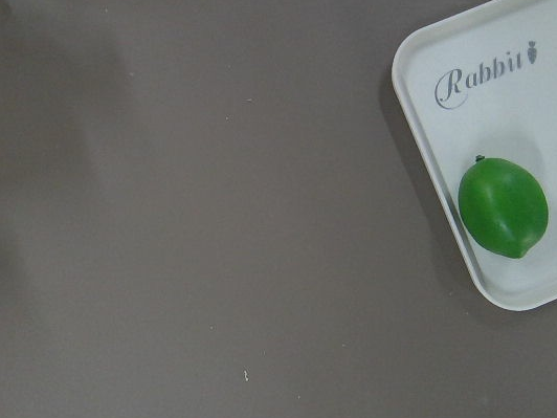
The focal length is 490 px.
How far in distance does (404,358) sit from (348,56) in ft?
0.760

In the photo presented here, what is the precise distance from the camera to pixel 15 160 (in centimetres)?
35.8

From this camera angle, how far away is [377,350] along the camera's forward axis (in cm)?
36.4

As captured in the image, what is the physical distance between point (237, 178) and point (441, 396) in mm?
224

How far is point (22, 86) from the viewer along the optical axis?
36.0cm

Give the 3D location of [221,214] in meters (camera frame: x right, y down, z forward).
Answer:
(-0.043, 0.004, 0.363)

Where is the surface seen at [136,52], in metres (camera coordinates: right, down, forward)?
(-0.106, -0.117, 0.364)

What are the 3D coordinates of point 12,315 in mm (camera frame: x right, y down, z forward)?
(-198, 79, 355)

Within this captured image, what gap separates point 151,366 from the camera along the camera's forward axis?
14.08 inches

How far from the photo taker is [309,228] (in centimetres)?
36.5

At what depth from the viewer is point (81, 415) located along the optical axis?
355mm

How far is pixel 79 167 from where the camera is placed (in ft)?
1.181

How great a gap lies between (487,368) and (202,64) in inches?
12.33

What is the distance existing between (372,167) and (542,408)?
22.3 centimetres

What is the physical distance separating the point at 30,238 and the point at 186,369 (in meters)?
0.152

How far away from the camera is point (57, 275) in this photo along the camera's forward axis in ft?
1.171

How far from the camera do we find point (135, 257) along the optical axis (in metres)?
0.359

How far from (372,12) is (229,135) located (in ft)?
0.469
